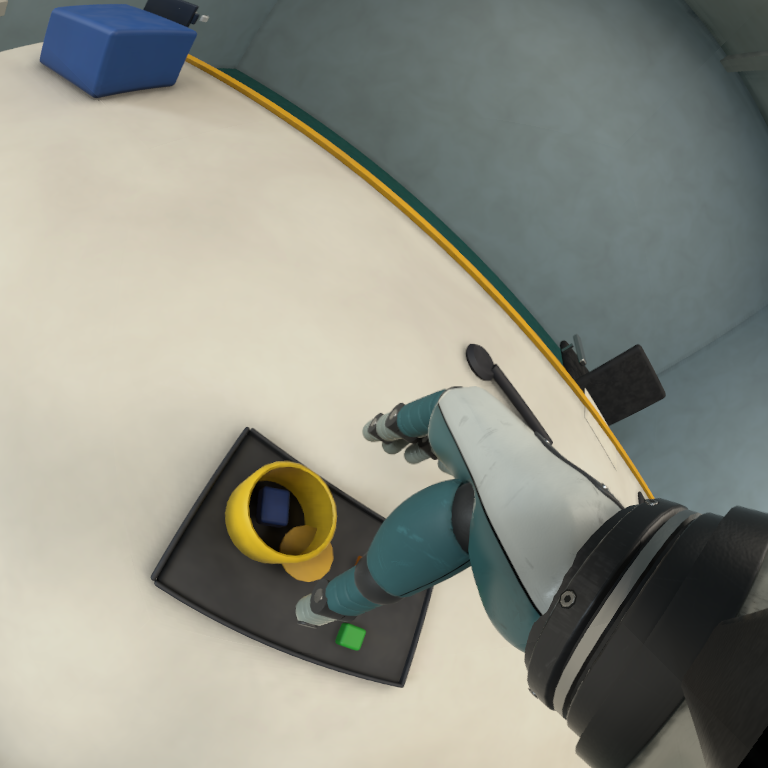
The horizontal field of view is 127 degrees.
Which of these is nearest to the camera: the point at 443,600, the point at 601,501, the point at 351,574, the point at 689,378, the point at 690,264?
the point at 601,501

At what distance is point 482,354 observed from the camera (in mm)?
553

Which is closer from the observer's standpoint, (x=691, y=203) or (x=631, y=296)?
(x=691, y=203)

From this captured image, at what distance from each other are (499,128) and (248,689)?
3.507 meters

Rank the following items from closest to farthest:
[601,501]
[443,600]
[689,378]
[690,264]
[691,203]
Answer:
[601,501] → [443,600] → [691,203] → [690,264] → [689,378]

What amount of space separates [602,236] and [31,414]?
3766 mm

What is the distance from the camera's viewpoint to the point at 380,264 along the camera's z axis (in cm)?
51.7

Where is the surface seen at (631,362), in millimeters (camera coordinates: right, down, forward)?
(1333, -116, 1542)

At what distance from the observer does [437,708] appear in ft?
0.764

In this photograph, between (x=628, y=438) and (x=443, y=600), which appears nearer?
(x=443, y=600)

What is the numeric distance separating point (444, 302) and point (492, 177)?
9.546 ft

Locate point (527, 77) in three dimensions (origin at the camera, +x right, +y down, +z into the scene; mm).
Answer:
(1224, -2615, 1964)

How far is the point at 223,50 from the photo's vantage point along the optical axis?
2.015 meters

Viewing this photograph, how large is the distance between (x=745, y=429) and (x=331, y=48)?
5.329 metres

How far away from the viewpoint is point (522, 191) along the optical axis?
2.712 meters

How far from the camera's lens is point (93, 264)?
0.230 meters

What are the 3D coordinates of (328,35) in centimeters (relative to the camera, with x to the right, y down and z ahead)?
(-52.4, -328.8, 206.8)

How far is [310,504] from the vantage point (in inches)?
9.83

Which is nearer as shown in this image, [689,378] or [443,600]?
[443,600]

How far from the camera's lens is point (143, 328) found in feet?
0.806

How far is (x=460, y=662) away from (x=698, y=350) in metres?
4.618

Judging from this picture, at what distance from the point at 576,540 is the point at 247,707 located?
0.259 m

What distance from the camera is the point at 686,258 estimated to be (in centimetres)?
243.0
